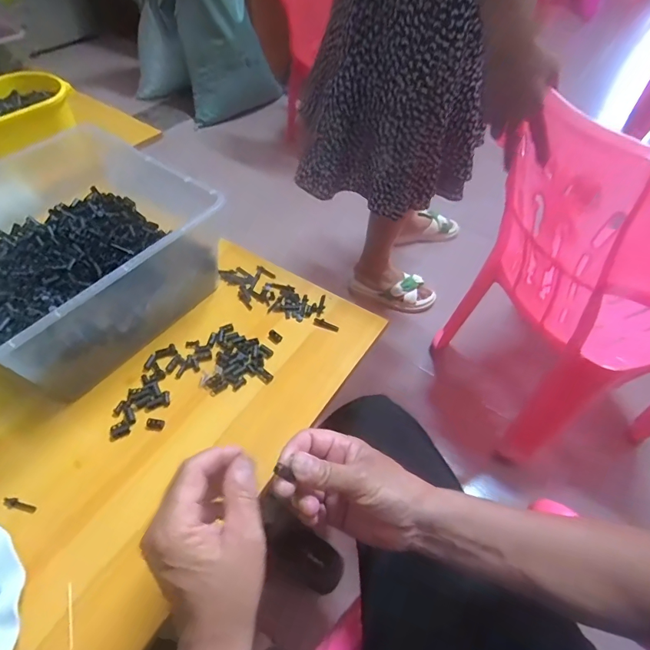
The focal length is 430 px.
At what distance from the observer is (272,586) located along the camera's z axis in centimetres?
77.3

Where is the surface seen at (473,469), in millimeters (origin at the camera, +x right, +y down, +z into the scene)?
(346, 336, 1002)

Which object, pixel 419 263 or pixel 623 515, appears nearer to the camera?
pixel 623 515

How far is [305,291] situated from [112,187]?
33.8cm

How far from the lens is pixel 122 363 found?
53.9cm

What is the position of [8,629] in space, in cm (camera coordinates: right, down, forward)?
(-26.1, 25.2, 35.5)

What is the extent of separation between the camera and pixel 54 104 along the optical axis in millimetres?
733

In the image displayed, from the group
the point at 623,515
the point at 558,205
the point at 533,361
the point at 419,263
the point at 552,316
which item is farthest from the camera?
the point at 419,263

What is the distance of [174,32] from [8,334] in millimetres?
1749

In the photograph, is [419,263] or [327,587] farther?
[419,263]

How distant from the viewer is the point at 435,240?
55.01 inches

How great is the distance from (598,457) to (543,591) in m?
0.772

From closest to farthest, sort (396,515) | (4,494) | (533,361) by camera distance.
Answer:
(396,515) → (4,494) → (533,361)

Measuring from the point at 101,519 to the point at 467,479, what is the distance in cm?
81.6

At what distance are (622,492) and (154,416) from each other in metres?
1.018

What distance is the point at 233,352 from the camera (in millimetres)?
538

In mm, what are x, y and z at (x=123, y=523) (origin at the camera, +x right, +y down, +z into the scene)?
(-199, 196, 424)

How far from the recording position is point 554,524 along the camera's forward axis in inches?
14.09

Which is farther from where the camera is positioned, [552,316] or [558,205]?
[552,316]

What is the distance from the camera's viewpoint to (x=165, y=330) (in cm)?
56.7

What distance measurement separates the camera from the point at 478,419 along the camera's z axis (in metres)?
1.034

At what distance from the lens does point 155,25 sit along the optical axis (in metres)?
1.768

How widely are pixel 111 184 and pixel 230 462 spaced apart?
1.704ft
